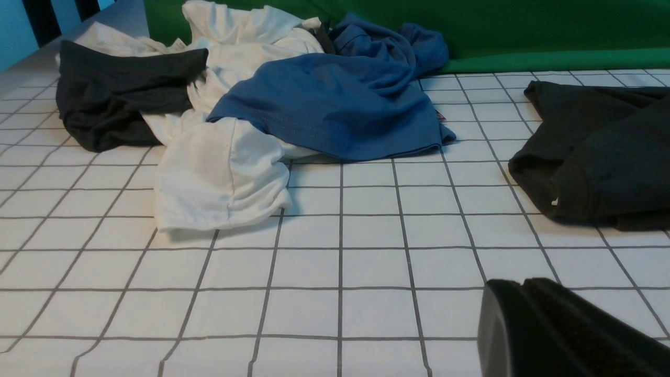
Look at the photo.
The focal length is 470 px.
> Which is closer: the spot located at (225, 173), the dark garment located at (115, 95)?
Closer: the spot located at (225, 173)
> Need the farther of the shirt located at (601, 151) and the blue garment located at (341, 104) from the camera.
That's the blue garment.
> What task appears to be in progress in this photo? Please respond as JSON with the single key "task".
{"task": "sorting or handling garments"}
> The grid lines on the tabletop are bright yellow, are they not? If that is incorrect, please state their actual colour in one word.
Black
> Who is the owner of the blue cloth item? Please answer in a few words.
Cannot be determined from the photo.
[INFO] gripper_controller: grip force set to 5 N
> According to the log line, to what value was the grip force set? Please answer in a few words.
5 N
